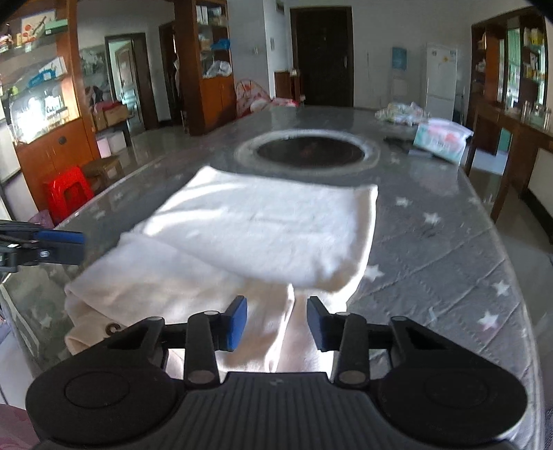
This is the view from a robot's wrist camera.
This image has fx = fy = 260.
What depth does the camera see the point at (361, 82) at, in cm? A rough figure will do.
356 cm
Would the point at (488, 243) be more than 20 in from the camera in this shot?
no
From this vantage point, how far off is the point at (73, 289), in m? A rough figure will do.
0.20 m
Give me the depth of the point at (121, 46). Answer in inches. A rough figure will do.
120 in
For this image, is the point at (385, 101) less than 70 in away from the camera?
no
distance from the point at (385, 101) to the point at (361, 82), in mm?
517 mm
